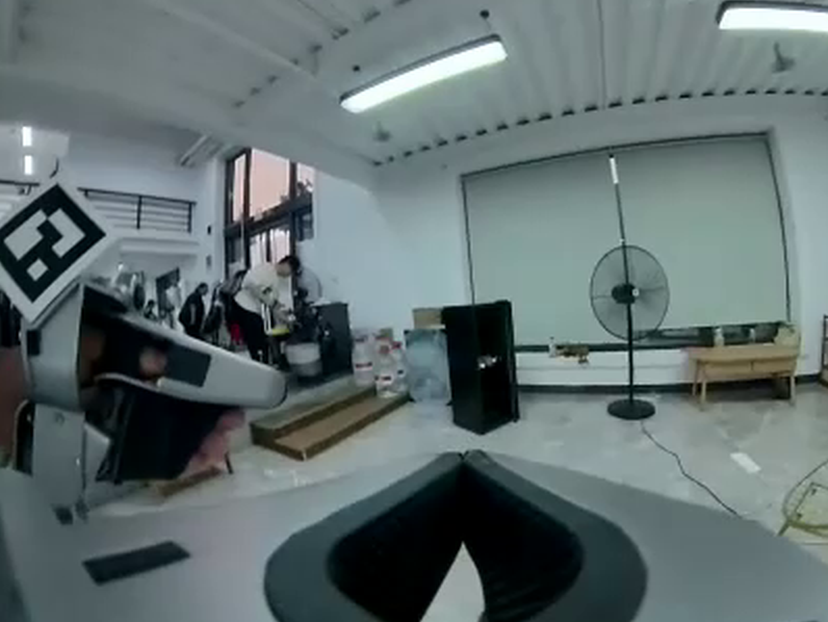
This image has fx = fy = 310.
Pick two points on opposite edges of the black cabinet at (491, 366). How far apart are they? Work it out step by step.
Real size: about 54.3 cm
Edges: (451, 371), (515, 364)
Apparent size = sqrt((515 - 451)^2 + (371 - 364)^2) = 64 px
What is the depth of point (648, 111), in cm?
269.7
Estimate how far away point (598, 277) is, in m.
2.575
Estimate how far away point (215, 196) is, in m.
6.124
